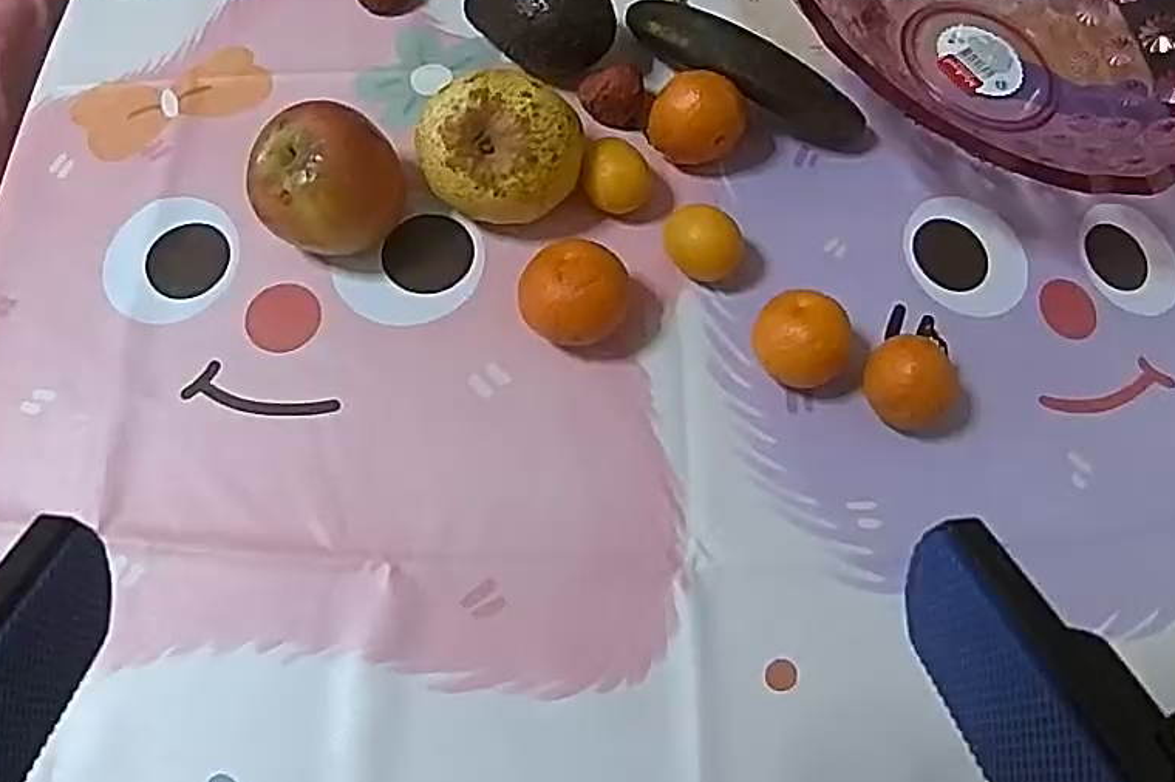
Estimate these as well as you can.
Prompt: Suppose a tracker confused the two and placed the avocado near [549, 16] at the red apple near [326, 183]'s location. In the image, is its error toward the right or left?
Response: left

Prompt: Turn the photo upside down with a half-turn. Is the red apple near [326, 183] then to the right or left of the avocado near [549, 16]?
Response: right

